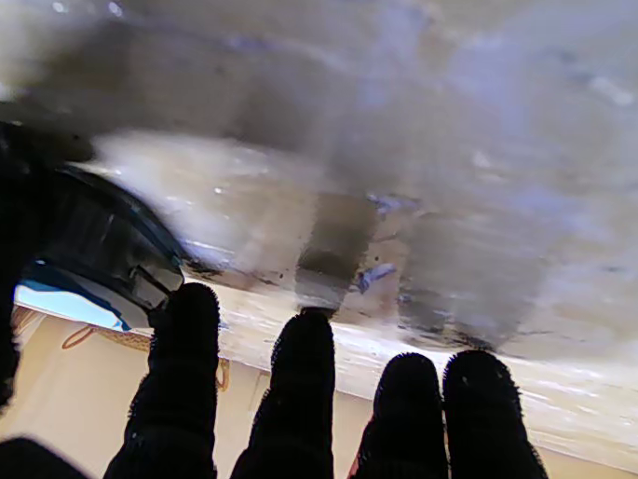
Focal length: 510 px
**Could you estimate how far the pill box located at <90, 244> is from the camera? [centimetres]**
9.8 centimetres

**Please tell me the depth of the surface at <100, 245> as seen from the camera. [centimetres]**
9.9 centimetres

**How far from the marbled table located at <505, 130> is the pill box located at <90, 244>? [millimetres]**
78 millimetres

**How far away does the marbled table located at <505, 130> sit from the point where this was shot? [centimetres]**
5.8 centimetres

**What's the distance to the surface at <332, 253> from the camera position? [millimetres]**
110 millimetres

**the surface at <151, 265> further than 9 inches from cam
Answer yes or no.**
no

